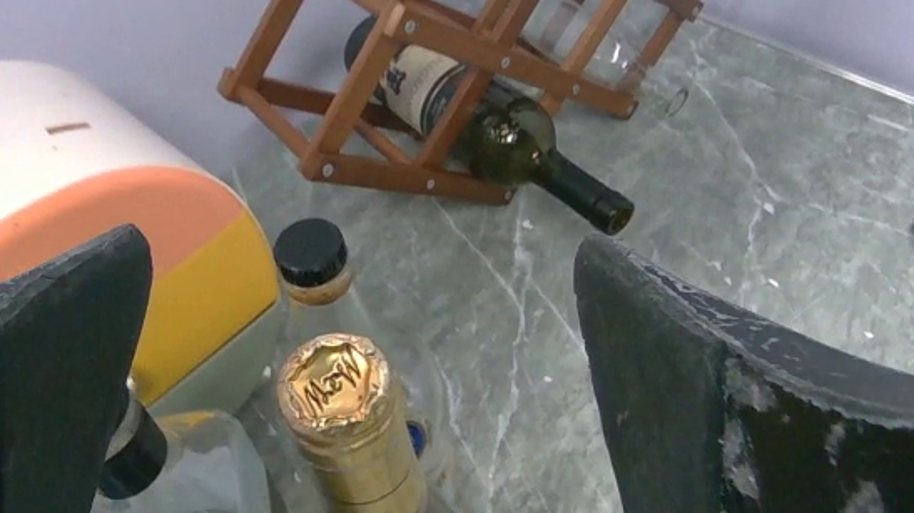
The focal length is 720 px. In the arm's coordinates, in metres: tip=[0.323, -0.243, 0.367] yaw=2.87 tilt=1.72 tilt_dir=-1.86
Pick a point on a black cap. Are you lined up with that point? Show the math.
Black cap: at (309, 248)
Where the gripper would land if it went straight down: below the image
Gap right in the image ~ -0.038 m
Gap up in the image ~ 0.088 m
Image right, in the arm's axes = (cos(yaw), sin(yaw)) = (cos(2.87), sin(2.87)) = (-0.963, 0.268)
Image up, in the arm's axes = (-sin(yaw), cos(yaw)) = (-0.268, -0.963)
Move = gap right * image right + gap up * image up = -0.038 * (-0.963, 0.268) + 0.088 * (-0.268, -0.963) = (0.013, -0.095) m
Target = tip + move = (0.323, -0.243) + (0.013, -0.095) = (0.336, -0.338) m
Length of the move = sqrt(0.013**2 + (-0.095)**2) = 0.096 m
Lined up (within 0.02 m)? 0.096 >= 0.02, so no
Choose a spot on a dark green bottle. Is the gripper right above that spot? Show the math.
Dark green bottle: at (507, 142)
Where the gripper would land if it went straight down: below the image
Gap right in the image ~ 0.062 m
Gap up in the image ~ 0.311 m
Image right, in the arm's axes = (cos(yaw), sin(yaw)) = (cos(2.87), sin(2.87)) = (-0.963, 0.268)
Image up, in the arm's axes = (-sin(yaw), cos(yaw)) = (-0.268, -0.963)
Move = gap right * image right + gap up * image up = 0.062 * (-0.963, 0.268) + 0.311 * (-0.268, -0.963) = (-0.143, -0.283) m
Target = tip + move = (0.323, -0.243) + (-0.143, -0.283) = (0.180, -0.526) m
Length of the move = sqrt((-0.143)**2 + (-0.283)**2) = 0.317 m
Lined up (within 0.02 m)? 0.317 >= 0.02, so no
